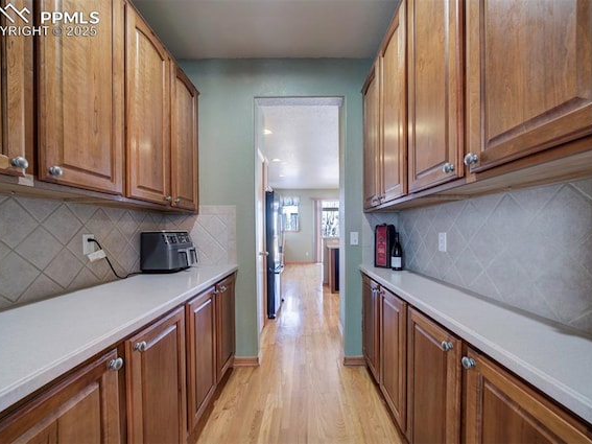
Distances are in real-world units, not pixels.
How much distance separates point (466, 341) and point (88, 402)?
1143mm

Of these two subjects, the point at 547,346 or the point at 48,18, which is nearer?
the point at 547,346

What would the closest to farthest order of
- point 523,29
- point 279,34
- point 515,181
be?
point 523,29 → point 515,181 → point 279,34

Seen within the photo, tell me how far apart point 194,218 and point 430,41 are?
2.01 metres

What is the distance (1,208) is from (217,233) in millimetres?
1315

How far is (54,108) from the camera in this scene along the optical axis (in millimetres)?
966

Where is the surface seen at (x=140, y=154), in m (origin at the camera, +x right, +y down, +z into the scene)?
(-0.85, -0.37, 1.46)

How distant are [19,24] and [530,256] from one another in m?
1.93

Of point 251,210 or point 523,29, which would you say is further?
point 251,210

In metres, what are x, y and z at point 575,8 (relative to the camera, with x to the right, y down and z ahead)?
(0.61, -0.47, 0.56)

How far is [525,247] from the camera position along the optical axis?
100 centimetres

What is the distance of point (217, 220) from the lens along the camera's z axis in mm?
2283

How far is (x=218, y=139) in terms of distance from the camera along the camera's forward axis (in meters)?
2.27

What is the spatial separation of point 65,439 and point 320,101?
2.43 metres

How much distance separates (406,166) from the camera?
1377mm

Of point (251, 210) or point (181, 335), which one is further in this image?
point (251, 210)

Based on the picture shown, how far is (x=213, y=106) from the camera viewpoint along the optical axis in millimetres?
2271

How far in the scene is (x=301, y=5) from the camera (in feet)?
5.65

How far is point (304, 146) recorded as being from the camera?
4.41m

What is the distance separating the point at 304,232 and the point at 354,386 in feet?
23.8

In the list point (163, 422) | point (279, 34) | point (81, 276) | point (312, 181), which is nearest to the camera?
point (163, 422)

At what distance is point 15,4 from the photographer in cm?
85

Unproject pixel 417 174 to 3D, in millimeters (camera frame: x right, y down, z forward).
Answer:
(595, -231, 1269)
